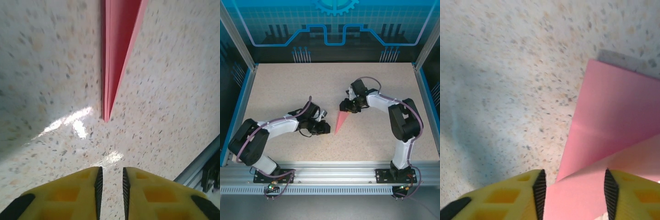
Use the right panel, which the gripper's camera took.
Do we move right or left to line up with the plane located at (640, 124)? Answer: Right
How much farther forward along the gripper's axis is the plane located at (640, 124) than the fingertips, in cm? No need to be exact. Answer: About 2 cm
